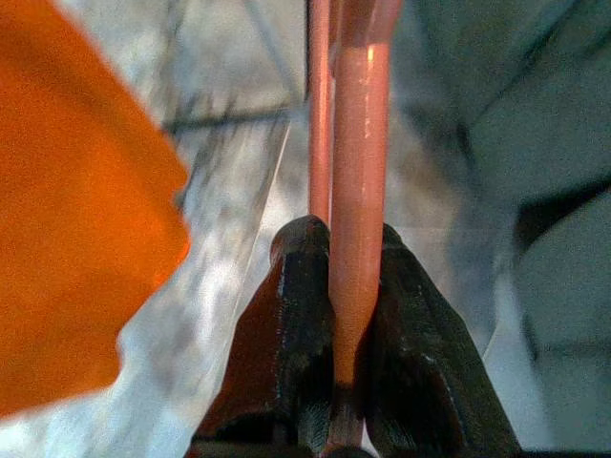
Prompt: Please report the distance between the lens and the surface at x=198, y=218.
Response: It's 730 millimetres away.

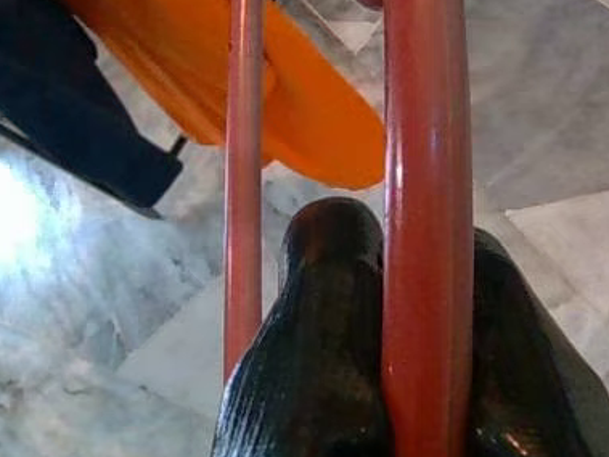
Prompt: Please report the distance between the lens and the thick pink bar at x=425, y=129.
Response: It's 62 millimetres away.

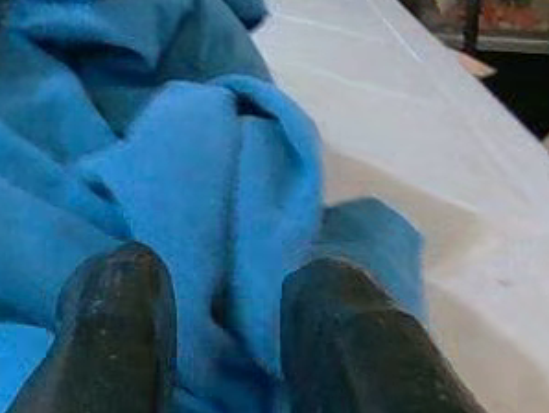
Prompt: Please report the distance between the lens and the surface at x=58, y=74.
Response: It's 218 millimetres away.

